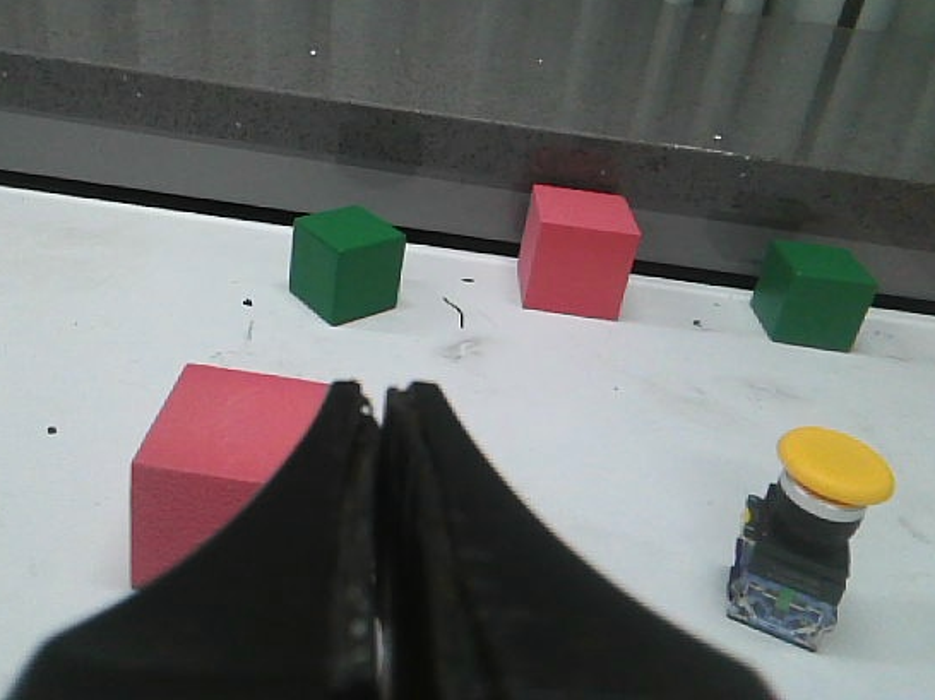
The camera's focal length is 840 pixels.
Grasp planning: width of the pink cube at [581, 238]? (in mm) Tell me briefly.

Looks like 70 mm.

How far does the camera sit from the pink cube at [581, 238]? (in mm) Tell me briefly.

Around 494 mm.

